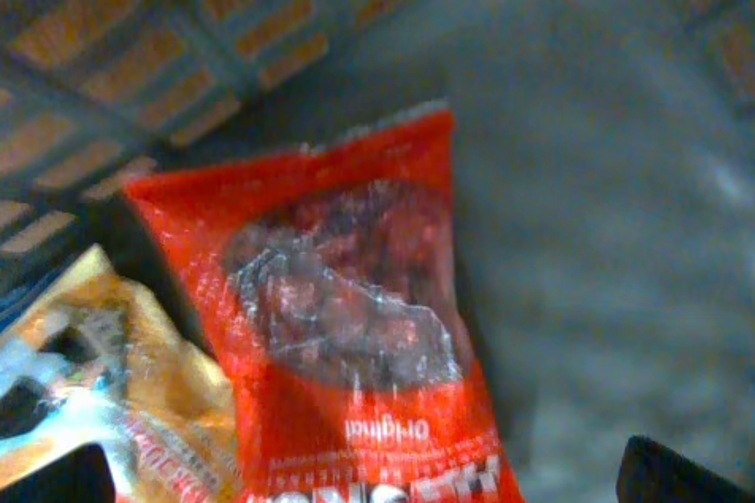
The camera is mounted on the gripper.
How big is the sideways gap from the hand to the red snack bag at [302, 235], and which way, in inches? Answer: About 0.9in left, I think.
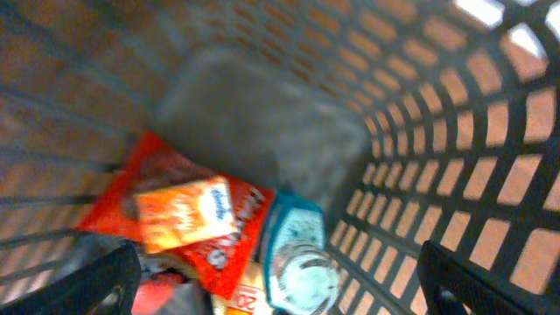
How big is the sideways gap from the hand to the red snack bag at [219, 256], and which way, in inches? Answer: About 2.2in left, I think.
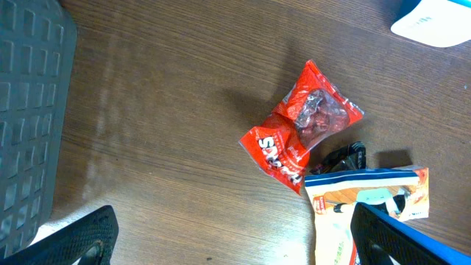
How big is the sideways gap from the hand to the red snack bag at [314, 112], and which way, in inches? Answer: About 4.0in right, I think.
